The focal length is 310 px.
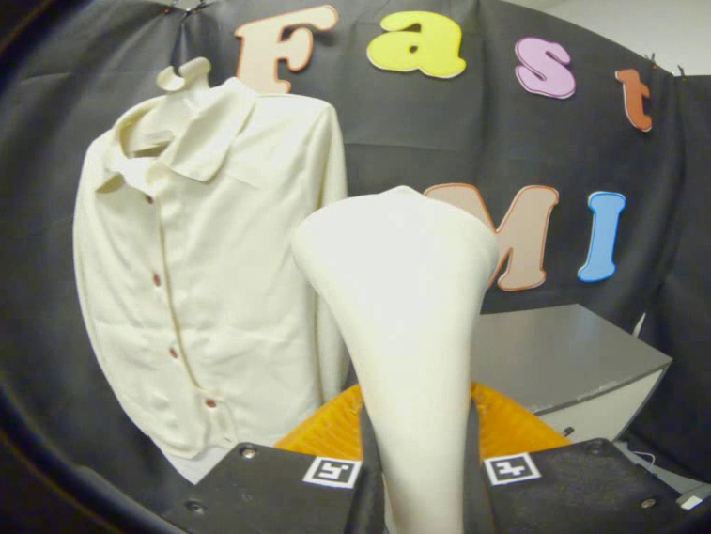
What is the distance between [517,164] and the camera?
60.2cm

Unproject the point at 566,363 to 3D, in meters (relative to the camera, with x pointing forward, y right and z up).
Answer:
(0.373, 0.316, -0.180)

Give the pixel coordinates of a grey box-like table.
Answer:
[568, 356]

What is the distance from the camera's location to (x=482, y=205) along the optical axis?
632 mm

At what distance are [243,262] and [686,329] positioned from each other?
1.33 meters

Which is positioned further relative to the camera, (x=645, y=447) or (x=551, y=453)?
(x=645, y=447)

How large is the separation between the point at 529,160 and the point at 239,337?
0.71 meters

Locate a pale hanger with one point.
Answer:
(183, 76)

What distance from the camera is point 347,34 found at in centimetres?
52.3

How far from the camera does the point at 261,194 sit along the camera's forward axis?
0.28 meters

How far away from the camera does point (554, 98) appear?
0.54m

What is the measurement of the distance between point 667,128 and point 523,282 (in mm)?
848

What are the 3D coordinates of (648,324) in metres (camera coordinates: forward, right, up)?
(0.778, 1.120, -0.289)

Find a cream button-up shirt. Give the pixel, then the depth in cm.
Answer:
[193,281], 30.2 cm

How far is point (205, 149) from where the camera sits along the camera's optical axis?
272mm

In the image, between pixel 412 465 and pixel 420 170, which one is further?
pixel 420 170

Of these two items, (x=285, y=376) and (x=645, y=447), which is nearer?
(x=285, y=376)

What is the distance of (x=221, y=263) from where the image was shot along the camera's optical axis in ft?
0.97

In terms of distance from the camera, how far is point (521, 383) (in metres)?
0.35

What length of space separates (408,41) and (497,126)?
323 mm

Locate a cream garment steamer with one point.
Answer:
(404, 310)
